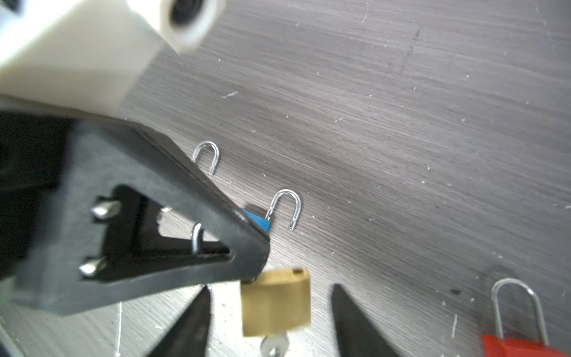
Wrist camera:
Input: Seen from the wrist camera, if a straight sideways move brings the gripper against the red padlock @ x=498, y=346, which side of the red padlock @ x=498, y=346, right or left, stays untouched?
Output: right
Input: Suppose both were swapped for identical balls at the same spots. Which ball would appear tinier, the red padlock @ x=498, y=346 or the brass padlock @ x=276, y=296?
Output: the red padlock
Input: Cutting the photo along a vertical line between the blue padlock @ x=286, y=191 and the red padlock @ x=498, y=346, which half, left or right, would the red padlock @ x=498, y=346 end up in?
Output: right
